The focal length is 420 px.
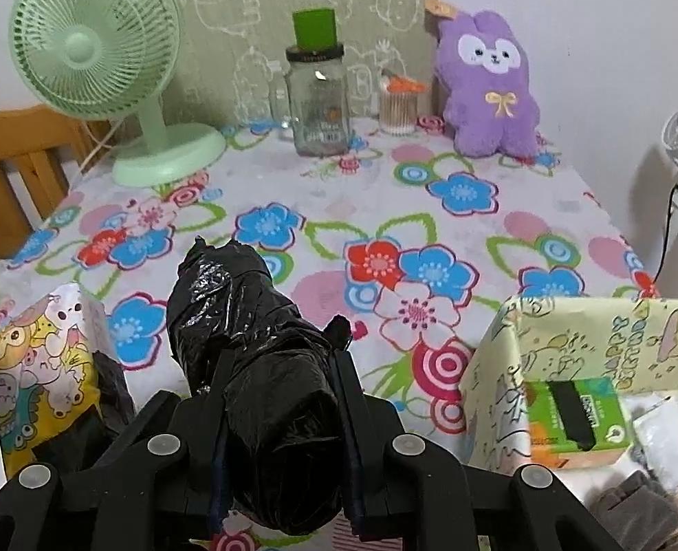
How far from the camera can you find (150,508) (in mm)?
59

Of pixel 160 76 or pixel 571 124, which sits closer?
pixel 160 76

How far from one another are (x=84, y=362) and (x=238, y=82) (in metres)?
0.59

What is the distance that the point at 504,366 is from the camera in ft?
0.59

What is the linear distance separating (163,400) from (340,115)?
450 mm

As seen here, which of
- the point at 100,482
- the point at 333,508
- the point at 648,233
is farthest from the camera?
the point at 648,233

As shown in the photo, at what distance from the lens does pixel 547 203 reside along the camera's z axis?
43.6cm

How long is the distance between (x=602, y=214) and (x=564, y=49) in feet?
1.05

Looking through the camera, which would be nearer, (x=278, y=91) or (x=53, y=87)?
(x=53, y=87)

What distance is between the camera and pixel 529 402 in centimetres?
21.2

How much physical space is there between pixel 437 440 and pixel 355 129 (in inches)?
18.48

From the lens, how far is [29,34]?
31.8 centimetres

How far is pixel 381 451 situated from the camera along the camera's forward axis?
7.9 centimetres

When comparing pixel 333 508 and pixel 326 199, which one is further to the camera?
pixel 326 199

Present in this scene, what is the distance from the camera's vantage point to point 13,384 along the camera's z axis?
0.11 m

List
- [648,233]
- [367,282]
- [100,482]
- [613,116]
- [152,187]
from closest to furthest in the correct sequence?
[100,482] < [367,282] < [152,187] < [613,116] < [648,233]

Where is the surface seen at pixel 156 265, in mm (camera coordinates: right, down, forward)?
(-178, -9, 387)

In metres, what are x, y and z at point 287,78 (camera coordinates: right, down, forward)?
(-0.058, -0.241, 0.476)

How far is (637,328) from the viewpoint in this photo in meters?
0.20

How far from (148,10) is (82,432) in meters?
0.41

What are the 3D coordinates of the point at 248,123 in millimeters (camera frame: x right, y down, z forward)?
(-142, -246, 643)

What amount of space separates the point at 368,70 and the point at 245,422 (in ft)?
2.01

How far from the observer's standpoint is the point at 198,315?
0.414ft
